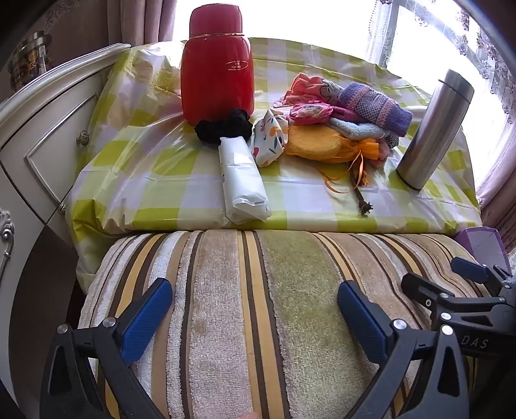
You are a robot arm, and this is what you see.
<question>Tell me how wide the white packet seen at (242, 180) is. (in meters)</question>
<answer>0.038 meters</answer>
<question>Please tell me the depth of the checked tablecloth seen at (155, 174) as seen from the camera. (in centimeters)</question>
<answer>23.2 centimeters</answer>
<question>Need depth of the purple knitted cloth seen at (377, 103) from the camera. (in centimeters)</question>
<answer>23.7 centimeters</answer>
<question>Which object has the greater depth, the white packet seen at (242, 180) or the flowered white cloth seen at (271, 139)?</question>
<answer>The flowered white cloth</answer>
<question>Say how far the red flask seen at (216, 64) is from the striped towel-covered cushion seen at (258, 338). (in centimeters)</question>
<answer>33.2 centimeters</answer>
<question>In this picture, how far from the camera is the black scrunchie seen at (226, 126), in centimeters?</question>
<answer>25.8 centimeters</answer>
